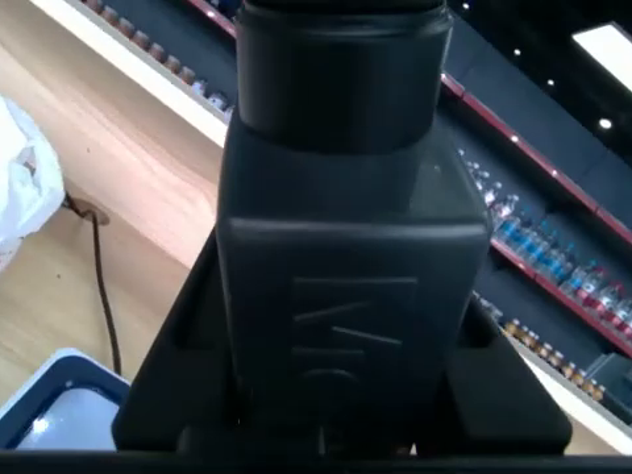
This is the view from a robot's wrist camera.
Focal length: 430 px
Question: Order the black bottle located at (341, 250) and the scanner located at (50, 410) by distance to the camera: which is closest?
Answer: the black bottle

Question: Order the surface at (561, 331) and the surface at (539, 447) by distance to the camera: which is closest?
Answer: the surface at (539, 447)

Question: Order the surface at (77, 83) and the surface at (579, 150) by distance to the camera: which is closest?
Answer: the surface at (77, 83)

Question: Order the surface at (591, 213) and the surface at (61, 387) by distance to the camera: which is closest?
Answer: the surface at (61, 387)

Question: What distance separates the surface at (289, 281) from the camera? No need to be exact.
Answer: 6 centimeters

